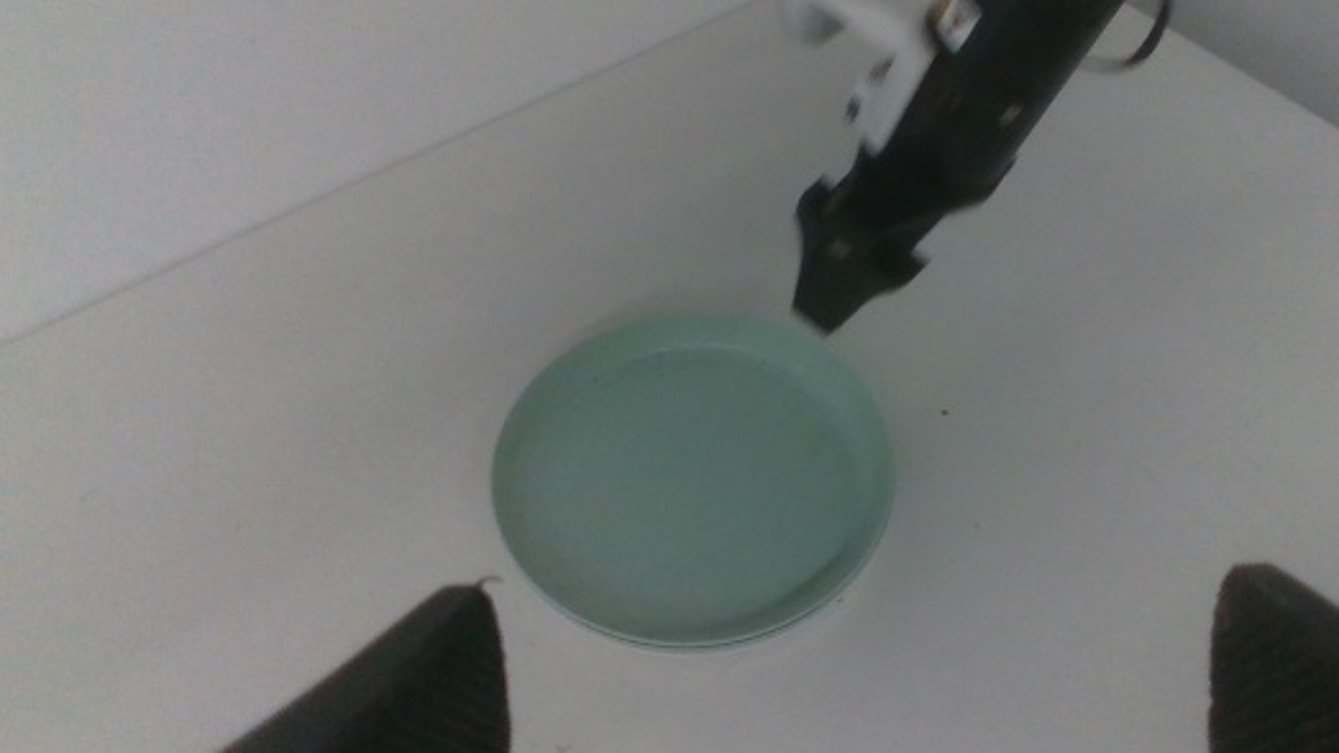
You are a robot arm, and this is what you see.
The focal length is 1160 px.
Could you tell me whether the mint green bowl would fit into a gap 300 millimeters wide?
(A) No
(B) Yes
B
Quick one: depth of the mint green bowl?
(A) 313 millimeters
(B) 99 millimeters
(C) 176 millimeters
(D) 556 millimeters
D
